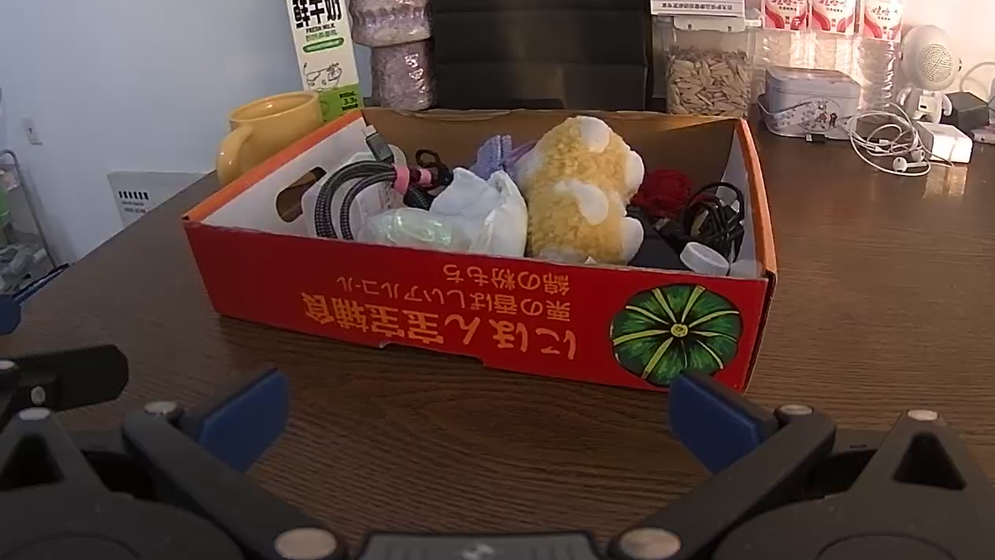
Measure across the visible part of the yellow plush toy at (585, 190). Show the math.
Real size ≈ 6.6 cm
Endpoints: (519, 189), (636, 191)
Size in the image = √((636 - 519)² + (191 - 189)²) = 117 px
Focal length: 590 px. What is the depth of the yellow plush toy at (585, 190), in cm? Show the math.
Depth = focal length · real size / size in the image = 590 · 6.6 / 117 = 33.3 cm
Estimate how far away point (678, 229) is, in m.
0.364
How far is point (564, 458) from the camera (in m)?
0.243
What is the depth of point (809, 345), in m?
0.285
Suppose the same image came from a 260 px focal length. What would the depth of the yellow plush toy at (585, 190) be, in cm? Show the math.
Depth = focal length · real size / size in the image = 260 · 6.6 / 117 = 14.7 cm
